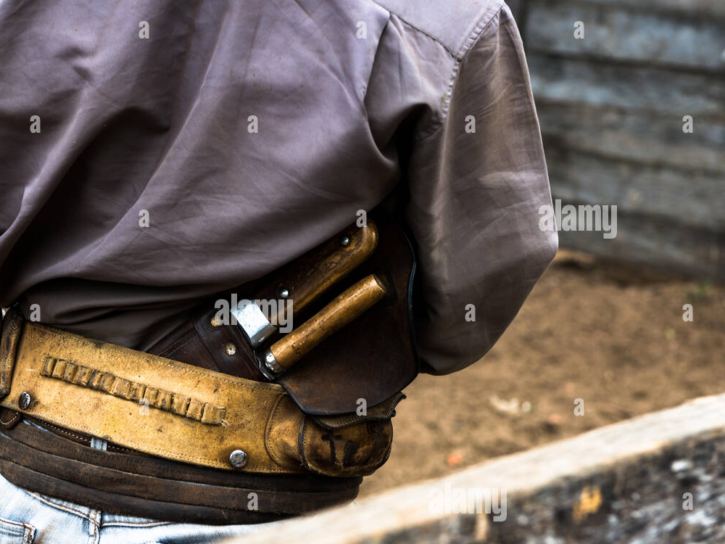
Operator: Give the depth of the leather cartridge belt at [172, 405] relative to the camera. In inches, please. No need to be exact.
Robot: The depth is 53 inches.
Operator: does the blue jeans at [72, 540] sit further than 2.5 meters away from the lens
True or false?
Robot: false
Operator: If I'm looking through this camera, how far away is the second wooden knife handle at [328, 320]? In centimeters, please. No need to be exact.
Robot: It's roughly 137 centimeters from the lens.
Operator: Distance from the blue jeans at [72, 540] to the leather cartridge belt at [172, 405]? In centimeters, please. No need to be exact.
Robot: About 15 centimeters apart.
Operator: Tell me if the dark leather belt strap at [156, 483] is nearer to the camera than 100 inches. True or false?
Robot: true
